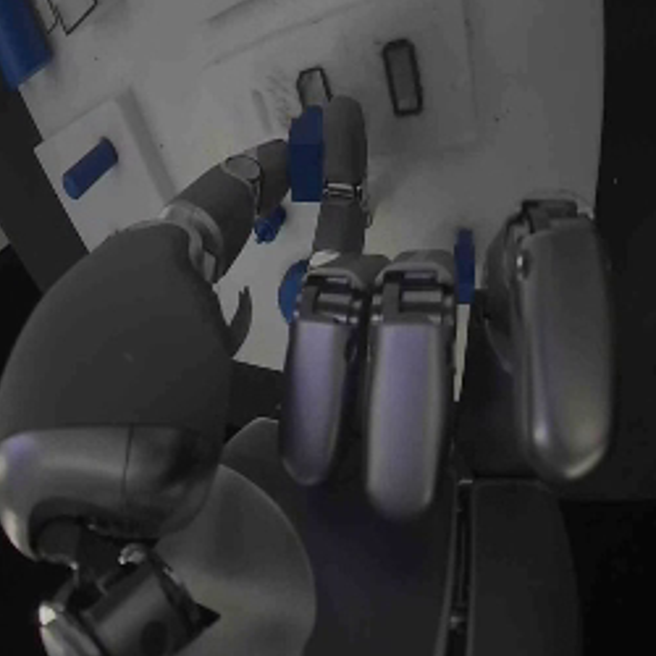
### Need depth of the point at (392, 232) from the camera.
About 17.6 centimetres.

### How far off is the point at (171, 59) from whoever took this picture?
About 14.8 centimetres.

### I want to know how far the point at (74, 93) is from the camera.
About 18.5 centimetres.

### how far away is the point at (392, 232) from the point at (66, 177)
About 18.9 centimetres.

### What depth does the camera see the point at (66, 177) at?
About 16.5 centimetres.

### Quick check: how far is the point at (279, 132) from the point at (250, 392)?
About 26.6 centimetres.

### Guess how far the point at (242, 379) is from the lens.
About 36.4 centimetres.

